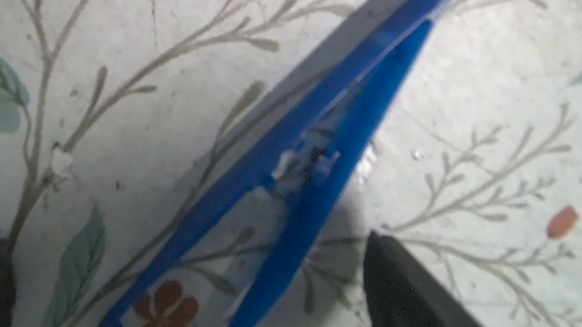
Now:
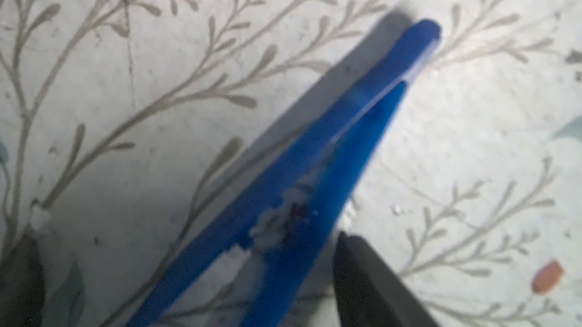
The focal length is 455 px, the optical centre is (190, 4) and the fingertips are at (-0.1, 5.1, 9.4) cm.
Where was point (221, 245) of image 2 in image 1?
[241, 189]
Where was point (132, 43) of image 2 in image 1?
out of view
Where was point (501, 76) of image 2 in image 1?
[521, 22]
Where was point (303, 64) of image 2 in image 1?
[325, 8]
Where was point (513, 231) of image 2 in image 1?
[529, 176]
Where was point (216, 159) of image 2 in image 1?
[238, 103]
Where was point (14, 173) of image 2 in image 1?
[35, 116]
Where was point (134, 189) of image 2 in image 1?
[155, 133]
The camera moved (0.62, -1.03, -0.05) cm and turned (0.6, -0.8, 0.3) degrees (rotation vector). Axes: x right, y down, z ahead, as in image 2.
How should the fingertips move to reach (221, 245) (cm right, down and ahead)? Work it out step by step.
Match in image 1: (241, 189)
Lens distortion: small
With the camera's turn undone = (241, 189) rotated by (-0.6, 0.8, -0.3) degrees = (249, 195)
Shift in y = 195 - 245 = -50 px
Pixels from centre = 195 - 4 = 191 px
Depth = (focal length * move down - pixels from centre * move ahead) / shift = (455 * (-1.03) - 191 * (-0.05)) / (-50) = (-468.65 - (-9.55)) / (-50) = -459.1 / (-50) = 9.2 cm
Right of the camera: about 0.6 cm
Down from the camera: about 4.5 cm
Offset = (right, down, depth) - fingertips = (0.6, 4.5, 9.2) - (-0.1, 5.1, 9.4) = (0.7, -0.6, -0.2) cm
Would the fingertips close on that exact spot? yes
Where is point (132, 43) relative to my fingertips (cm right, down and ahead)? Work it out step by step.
Match in image 1: out of view, so can't triangulate
Estimated depth: about 9.6 cm
Right of the camera = (x - centre x) * depth / focal length = (132 - 190) * 9.6 / 455 = -1.2 cm
Down from the camera = (y - centre y) * depth / focal length = (43 - 4) * 9.6 / 455 = 0.8 cm
Offset = (right, down, depth) - fingertips = (-1.2, 0.8, 9.6) - (-0.1, 5.1, 9.4) = (-1.1, -4.3, 0.2) cm
Would the fingertips close on that exact spot? no
